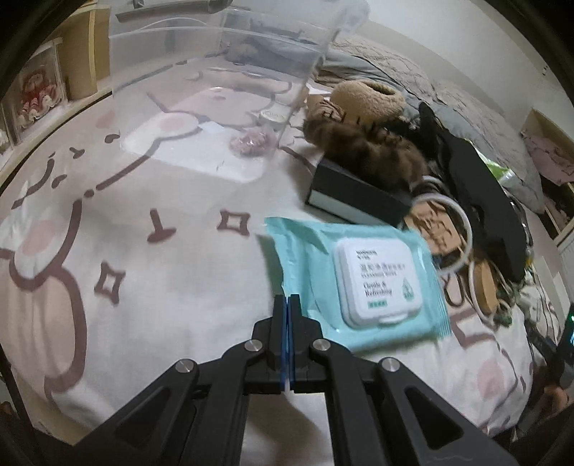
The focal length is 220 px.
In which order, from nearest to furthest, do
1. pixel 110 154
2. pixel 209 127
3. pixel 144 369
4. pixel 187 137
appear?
pixel 144 369 → pixel 110 154 → pixel 187 137 → pixel 209 127

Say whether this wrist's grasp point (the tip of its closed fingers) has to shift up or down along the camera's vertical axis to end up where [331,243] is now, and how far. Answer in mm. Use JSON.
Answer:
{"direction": "up", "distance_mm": 36}

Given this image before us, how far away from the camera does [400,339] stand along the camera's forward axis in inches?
4.95

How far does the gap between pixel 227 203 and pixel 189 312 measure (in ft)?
0.335

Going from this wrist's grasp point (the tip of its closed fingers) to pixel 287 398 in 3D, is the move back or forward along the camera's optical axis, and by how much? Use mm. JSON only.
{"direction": "back", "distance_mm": 29}

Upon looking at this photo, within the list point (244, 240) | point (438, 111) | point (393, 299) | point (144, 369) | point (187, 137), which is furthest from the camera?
point (438, 111)

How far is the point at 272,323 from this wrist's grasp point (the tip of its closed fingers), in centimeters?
3.8

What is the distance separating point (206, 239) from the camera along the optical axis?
0.156m

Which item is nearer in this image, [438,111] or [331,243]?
[331,243]

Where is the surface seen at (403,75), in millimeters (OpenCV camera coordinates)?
(463, -667, 573)

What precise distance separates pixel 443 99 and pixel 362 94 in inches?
28.20

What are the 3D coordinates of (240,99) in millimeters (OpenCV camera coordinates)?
(-92, -300, 375)

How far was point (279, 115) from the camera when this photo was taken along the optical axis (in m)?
0.323

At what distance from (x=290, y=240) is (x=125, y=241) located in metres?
0.125

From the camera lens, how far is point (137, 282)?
0.119 meters

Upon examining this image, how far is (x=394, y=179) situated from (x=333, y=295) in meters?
0.121

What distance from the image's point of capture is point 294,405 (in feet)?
0.326

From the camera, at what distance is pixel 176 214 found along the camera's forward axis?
0.165 metres

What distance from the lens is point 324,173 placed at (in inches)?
7.33

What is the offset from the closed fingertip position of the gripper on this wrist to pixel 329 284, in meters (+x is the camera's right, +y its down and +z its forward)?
(0.028, -0.011, 0.002)

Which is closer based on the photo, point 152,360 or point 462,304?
point 152,360

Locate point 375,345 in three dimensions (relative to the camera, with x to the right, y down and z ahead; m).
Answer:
(0.058, 0.064, 0.122)

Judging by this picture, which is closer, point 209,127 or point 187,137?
point 187,137

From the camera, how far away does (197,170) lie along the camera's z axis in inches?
8.25

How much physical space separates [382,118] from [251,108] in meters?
0.241

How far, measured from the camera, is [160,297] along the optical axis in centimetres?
11.9

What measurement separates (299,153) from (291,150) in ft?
0.039
